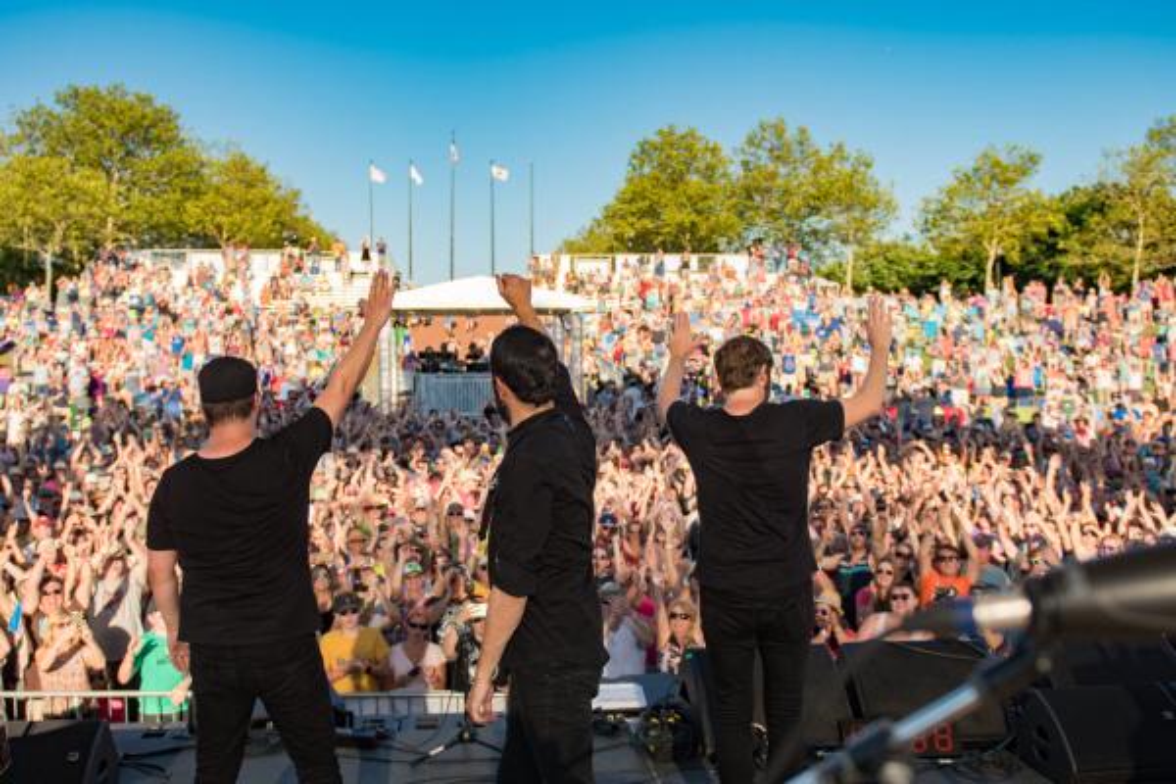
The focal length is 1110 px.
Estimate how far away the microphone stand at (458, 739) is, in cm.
431.2
